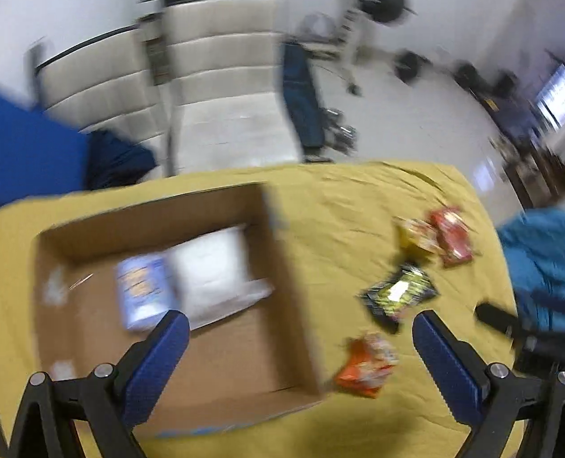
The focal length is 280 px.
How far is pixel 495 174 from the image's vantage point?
61.67 inches

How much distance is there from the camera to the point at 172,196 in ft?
0.95

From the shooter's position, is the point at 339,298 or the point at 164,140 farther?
the point at 164,140

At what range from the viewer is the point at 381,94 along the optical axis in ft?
5.72

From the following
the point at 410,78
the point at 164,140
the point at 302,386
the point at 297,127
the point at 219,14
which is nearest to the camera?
the point at 302,386

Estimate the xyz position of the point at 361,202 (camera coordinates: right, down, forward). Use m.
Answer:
(0.134, -0.046, 0.451)

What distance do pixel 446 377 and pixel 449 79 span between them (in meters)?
2.99

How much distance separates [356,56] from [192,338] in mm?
2407

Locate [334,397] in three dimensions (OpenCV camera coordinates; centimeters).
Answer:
(6.8, 23.2, 32.2)

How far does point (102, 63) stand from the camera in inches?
22.49

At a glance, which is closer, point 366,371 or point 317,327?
point 366,371

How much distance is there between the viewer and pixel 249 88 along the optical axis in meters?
0.95

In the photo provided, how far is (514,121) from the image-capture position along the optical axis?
6.047ft

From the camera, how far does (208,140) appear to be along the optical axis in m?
0.86

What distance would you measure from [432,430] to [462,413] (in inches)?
15.57

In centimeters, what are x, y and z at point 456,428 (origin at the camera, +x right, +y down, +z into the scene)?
(28.6, 34.0, 29.7)

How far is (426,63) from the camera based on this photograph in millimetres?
1982

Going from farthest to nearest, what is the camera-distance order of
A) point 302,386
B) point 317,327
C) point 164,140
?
point 164,140
point 317,327
point 302,386

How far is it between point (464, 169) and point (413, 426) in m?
1.75

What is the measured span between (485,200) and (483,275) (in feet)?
4.72

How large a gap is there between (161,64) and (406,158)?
1747 millimetres

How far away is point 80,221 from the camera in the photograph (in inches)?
10.48

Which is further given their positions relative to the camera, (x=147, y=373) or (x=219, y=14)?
(x=219, y=14)
